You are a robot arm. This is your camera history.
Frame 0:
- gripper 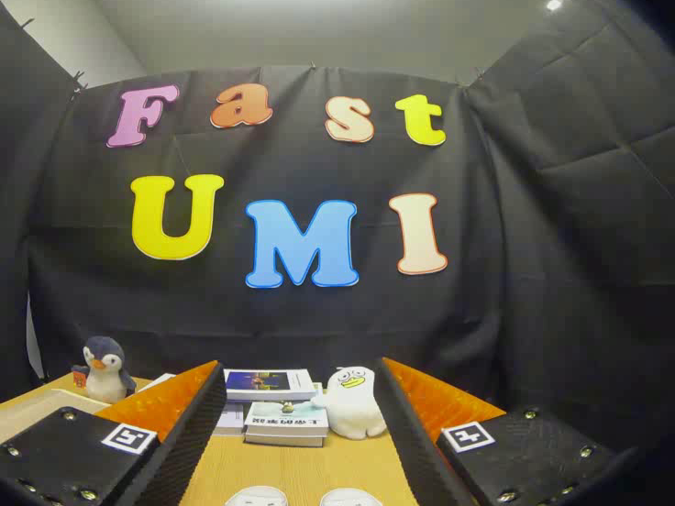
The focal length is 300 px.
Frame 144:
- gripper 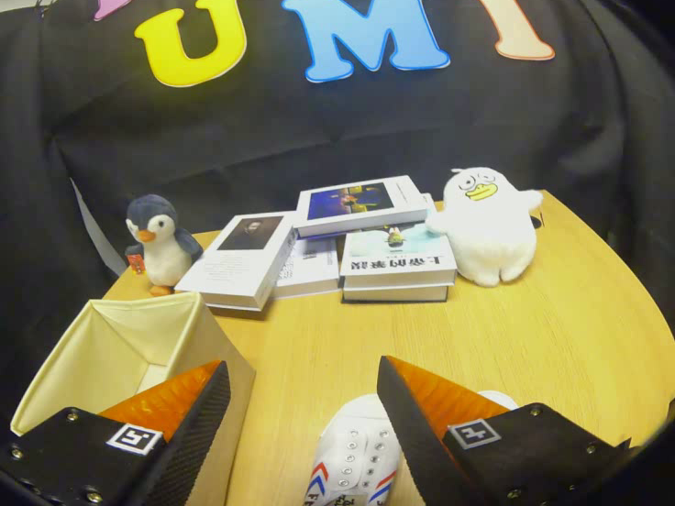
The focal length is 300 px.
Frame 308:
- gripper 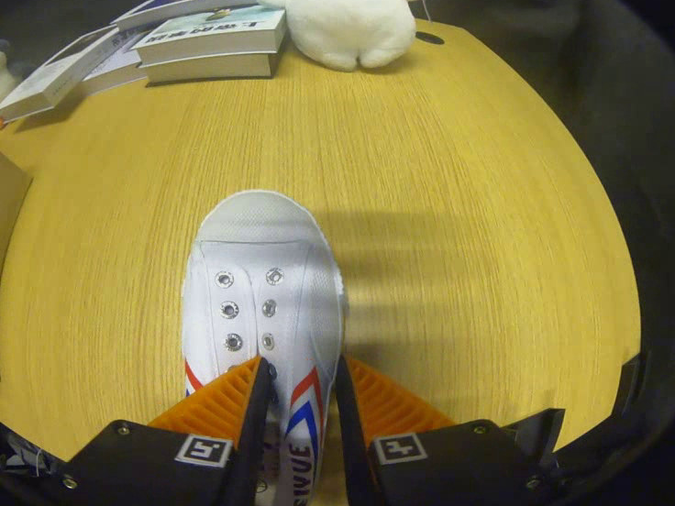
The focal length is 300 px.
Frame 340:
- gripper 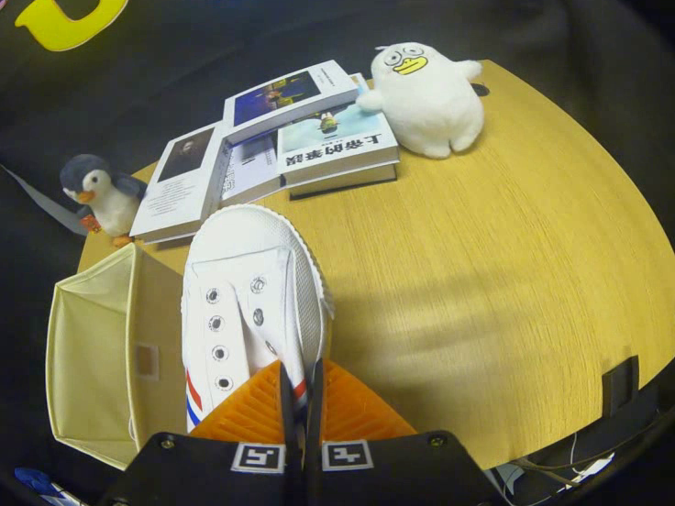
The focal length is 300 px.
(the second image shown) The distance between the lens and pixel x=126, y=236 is 939 millimeters.
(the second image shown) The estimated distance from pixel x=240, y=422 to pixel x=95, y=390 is 206 millimeters.
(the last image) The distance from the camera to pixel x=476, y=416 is 256 millimeters.
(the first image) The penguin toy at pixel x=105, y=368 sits 491 millimeters from the camera.
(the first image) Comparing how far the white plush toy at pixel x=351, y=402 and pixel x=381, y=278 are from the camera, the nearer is the white plush toy at pixel x=351, y=402.
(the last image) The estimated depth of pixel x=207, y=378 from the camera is 126 millimeters.
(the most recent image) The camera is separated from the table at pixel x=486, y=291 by 319 millimeters.
